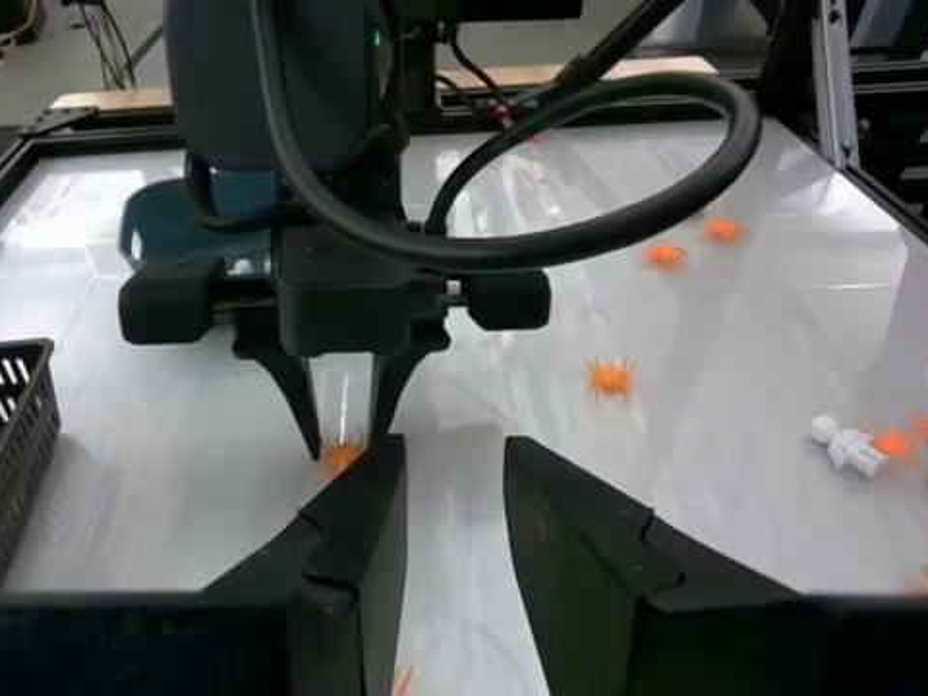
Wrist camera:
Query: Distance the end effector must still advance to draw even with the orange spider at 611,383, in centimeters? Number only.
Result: 22.9
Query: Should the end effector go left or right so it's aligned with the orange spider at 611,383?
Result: right
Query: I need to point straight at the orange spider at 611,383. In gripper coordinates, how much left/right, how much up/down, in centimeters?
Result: 10.8 right / 8.1 down
